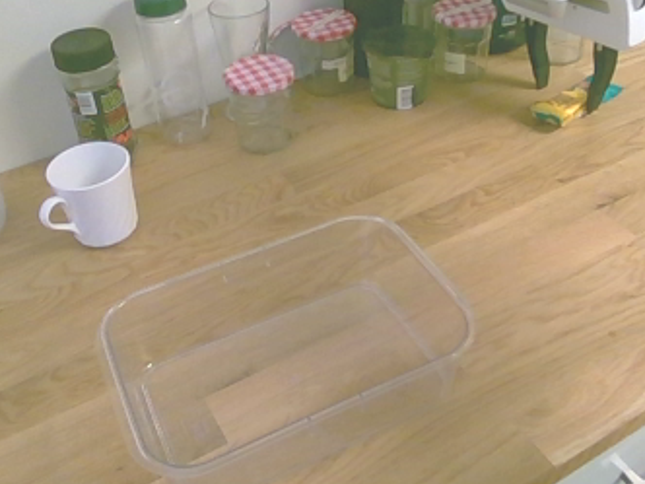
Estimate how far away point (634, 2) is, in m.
0.81
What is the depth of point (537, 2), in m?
0.92
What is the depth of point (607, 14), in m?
0.84
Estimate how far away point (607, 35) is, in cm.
84.9
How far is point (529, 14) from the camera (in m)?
0.94
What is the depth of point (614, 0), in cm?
82.0
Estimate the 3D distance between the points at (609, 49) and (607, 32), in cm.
2.9
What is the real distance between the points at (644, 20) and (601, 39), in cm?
5.1
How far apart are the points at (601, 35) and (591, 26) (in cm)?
1.6
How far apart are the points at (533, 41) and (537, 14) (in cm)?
4.5
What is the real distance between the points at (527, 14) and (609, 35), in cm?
12.7
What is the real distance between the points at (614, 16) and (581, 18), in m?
0.05
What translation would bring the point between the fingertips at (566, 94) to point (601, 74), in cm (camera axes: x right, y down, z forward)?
1.7, -1.4, -7.3
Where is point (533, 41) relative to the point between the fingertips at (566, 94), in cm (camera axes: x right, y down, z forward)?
-4.3, -6.6, -0.3
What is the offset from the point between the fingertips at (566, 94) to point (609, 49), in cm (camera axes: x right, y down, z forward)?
1.6, -3.9, -10.0
